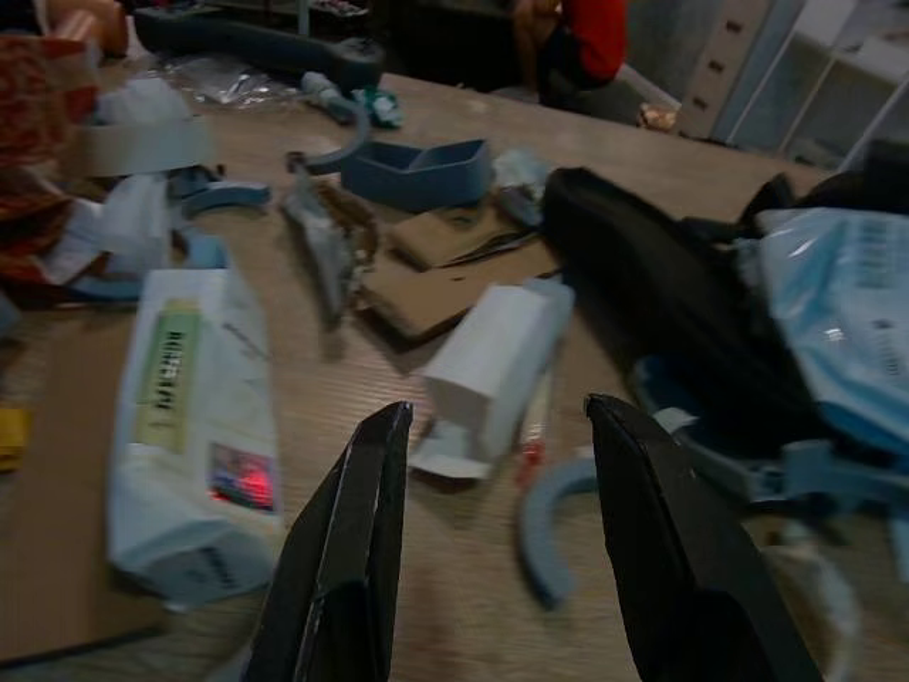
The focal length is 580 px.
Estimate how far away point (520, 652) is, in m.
0.17
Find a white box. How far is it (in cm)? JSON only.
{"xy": [497, 361], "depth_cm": 23.5}
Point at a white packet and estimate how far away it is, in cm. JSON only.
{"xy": [186, 425], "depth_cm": 18.4}
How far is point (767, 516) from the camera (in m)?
0.23
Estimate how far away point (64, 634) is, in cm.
15.0
